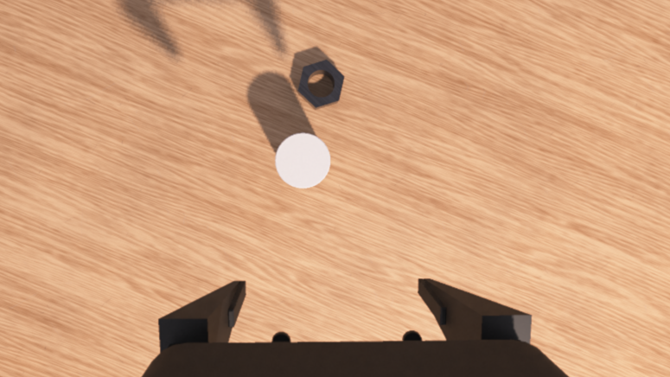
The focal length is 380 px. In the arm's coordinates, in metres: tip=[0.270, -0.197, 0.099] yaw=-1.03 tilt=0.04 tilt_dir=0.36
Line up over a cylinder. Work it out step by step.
Cylinder: at (303, 160)
Where the gripper would land: (317, 218)
Error right in the picture ≈ -0.011 m
Error up in the picture ≈ 0.049 m
Picture right, in the arm's axes = (cos(yaw), sin(yaw)) = (cos(-1.03), sin(-1.03)) = (0.515, -0.857)
Picture up, in the arm's axes = (-sin(yaw), cos(yaw)) = (0.857, 0.515)
Move = error right · picture right + error up · picture up = -0.011 · (0.515, -0.857) + 0.049 · (0.857, 0.515) = (0.036, 0.035) m
New position = tip + move = (0.270, -0.197) + (0.036, 0.035) = (0.306, -0.162) m
Distance to move = √(0.036² + 0.035²) = 0.050 m
Already lined up (within 0.02 m)? 0.050 ≥ 0.02, so no
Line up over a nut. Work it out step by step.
Nut: at (324, 71)
Where the gripper would land: (317, 218)
Error right in the picture ≈ 0.006 m
Error up in the picture ≈ 0.114 m
Picture right, in the arm's axes = (cos(yaw), sin(yaw)) = (cos(-1.03), sin(-1.03)) = (0.515, -0.857)
Picture up, in the arm's axes = (-sin(yaw), cos(yaw)) = (0.857, 0.515)
Move = error right · picture right + error up · picture up = 0.006 · (0.515, -0.857) + 0.114 · (0.857, 0.515) = (0.101, 0.054) m
New position = tip + move = (0.270, -0.197) + (0.101, 0.054) = (0.371, -0.143) m
Distance to move = √(0.101² + 0.054²) = 0.115 m
Already lined up (within 0.02 m)? 0.115 ≥ 0.02, so no
